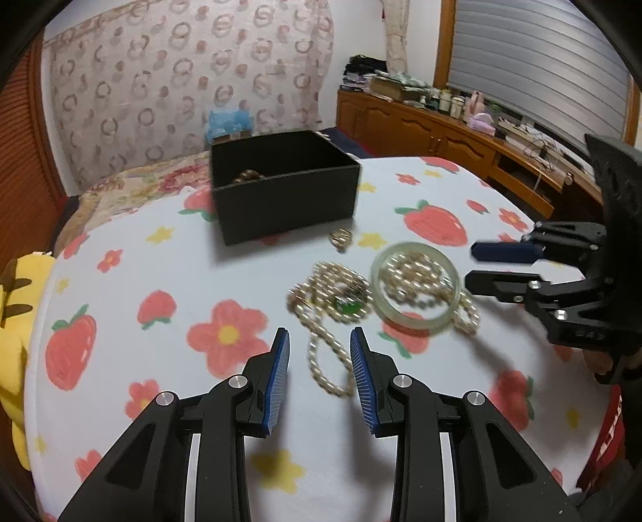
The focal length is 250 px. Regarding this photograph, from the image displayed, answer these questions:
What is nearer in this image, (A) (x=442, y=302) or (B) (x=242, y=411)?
(B) (x=242, y=411)

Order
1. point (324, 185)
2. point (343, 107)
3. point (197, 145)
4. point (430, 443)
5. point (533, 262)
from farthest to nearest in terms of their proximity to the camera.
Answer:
1. point (343, 107)
2. point (197, 145)
3. point (324, 185)
4. point (533, 262)
5. point (430, 443)

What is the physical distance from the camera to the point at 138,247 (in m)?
0.202

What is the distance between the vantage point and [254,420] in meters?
0.064

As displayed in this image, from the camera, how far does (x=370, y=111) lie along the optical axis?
1.603 metres

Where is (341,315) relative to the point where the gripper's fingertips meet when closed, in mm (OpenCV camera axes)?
(14, -7, 34)

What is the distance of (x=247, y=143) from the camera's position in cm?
25.4

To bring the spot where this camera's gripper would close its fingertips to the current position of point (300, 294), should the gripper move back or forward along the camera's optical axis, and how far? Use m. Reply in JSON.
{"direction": "forward", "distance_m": 0.039}

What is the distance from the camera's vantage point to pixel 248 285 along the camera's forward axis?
179 millimetres

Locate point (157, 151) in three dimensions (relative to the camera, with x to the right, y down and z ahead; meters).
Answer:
(-1.285, -0.960, 1.453)

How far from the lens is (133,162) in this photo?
4.545 feet

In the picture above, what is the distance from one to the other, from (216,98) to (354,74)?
1.167 meters

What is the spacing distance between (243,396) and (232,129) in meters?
1.981

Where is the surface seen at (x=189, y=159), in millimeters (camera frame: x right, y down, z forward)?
(-675, -584, 1044)

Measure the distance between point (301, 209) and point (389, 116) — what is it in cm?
171.4

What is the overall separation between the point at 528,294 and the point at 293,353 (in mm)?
150

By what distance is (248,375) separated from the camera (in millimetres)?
84

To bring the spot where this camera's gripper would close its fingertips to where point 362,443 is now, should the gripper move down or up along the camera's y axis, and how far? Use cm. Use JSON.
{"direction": "down", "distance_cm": 5.7}

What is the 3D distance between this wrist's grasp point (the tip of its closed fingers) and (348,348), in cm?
2.8

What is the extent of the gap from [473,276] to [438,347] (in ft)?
0.174

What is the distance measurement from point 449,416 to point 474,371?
3.91 inches

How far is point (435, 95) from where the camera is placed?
4.321ft

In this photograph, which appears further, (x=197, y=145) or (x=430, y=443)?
(x=197, y=145)

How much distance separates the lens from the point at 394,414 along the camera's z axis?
0.217 ft

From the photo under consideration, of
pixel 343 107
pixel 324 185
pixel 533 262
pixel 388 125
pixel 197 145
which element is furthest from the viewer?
pixel 343 107

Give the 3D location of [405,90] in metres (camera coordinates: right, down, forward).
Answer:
(0.573, -1.228, 1.256)

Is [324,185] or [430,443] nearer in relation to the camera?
[430,443]
